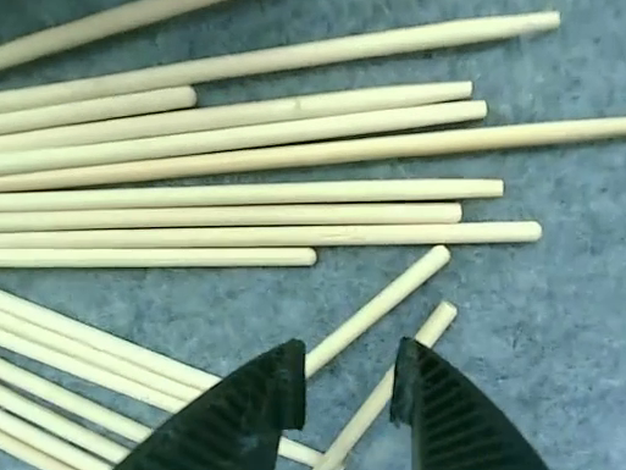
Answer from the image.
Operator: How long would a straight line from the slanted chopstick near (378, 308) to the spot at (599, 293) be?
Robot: The vector from the slanted chopstick near (378, 308) to the spot at (599, 293) has a length of 64 mm.
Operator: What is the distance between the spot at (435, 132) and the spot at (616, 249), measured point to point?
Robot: The Euclidean distance from the spot at (435, 132) to the spot at (616, 249) measures 61 mm.
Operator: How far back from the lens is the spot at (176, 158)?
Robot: Looking through the camera, the spot at (176, 158) is about 155 mm away.
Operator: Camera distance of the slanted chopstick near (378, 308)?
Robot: The distance from the camera to the slanted chopstick near (378, 308) is 160 mm.
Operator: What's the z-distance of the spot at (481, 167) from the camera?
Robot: The spot at (481, 167) has a depth from the camera of 149 mm.
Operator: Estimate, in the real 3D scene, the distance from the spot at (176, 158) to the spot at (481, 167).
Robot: As the crow flies, the spot at (176, 158) to the spot at (481, 167) is 84 mm.
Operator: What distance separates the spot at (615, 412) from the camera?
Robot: The distance between the camera and the spot at (615, 412) comes out to 163 mm.
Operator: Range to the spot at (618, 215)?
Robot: The spot at (618, 215) sits 148 mm from the camera.
